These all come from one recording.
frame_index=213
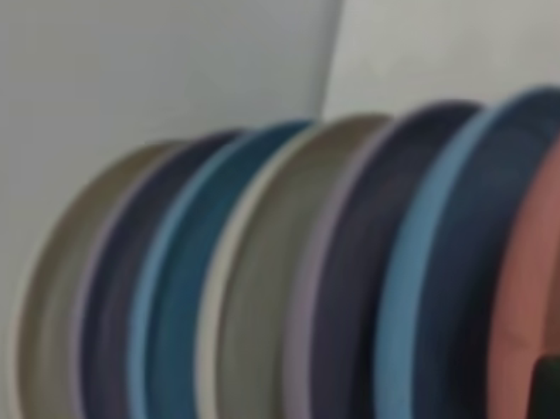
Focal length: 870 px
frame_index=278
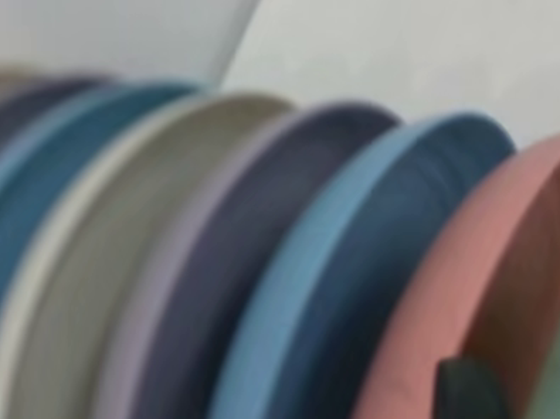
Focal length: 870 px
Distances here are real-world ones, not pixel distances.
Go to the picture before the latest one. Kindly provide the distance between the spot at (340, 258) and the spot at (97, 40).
It's about 9.2 inches.
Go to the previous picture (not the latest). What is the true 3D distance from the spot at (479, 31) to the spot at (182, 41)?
Just about 6.7 inches.
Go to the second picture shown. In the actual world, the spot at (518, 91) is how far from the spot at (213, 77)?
About 7.0 inches apart.
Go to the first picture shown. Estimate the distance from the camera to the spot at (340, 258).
Looks like 11.3 inches.
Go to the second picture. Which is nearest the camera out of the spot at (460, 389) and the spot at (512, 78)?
the spot at (460, 389)
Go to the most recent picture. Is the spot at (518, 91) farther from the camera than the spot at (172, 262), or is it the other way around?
The spot at (518, 91), I'd say.
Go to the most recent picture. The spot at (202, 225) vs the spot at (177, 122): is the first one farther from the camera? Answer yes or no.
No.
